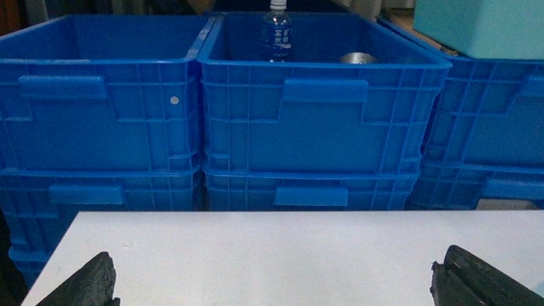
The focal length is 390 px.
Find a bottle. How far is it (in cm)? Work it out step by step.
Location: (277, 21)
Opposite edges: (262, 27), (291, 27)
Apparent size = 291 - 262 = 29 px
Physical size: about 5.6 cm
Depth = focal length * physical size / apparent size = 390 * 5.6 / 29 = 75.3 cm
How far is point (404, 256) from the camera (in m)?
0.48
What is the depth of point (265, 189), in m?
0.56
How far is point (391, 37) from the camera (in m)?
0.65
